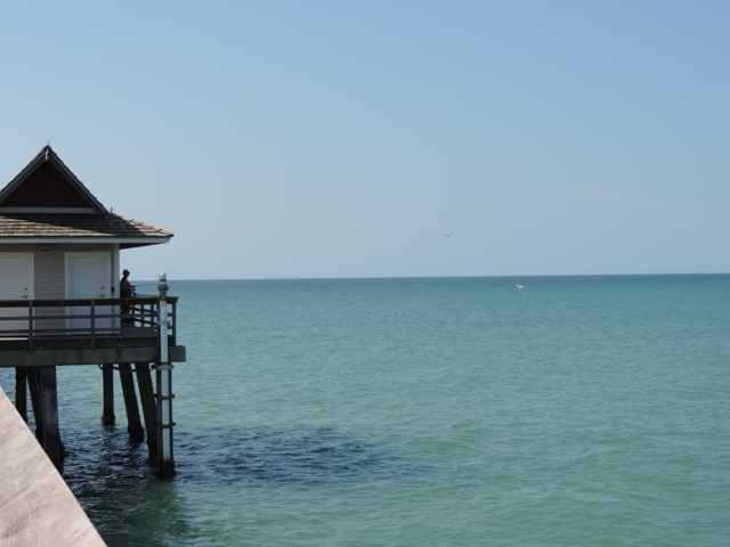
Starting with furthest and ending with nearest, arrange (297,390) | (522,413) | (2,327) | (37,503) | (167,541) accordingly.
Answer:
(297,390) → (522,413) → (2,327) → (167,541) → (37,503)

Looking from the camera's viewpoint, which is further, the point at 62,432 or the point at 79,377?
the point at 79,377

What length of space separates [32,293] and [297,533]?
7.85 metres

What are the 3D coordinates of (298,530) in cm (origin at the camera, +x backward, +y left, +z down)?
(-1520, 109, 419)

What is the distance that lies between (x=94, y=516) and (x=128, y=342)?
3.25m

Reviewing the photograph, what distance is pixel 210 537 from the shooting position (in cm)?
1499

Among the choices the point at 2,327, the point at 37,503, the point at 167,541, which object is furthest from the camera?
the point at 2,327

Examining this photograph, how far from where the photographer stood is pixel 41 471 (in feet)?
13.4

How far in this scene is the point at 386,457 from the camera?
20.9m

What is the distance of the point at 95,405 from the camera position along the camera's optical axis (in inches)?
1184

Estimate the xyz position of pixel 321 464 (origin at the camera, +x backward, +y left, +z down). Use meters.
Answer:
(-20.11, 0.95, 4.12)

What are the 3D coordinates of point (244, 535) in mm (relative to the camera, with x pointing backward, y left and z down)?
(-15062, 1944, 4228)

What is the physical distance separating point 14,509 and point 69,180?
16478mm

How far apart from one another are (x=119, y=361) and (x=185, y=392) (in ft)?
52.4

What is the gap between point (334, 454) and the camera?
21297 millimetres

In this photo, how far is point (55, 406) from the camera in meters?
18.1

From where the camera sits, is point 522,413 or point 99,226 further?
point 522,413

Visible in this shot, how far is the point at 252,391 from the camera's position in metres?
33.3

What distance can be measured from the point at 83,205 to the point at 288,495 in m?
7.54

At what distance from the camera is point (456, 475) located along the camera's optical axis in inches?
746

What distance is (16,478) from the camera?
13.9 feet

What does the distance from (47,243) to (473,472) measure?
32.2ft

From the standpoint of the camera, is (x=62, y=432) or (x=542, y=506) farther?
(x=62, y=432)
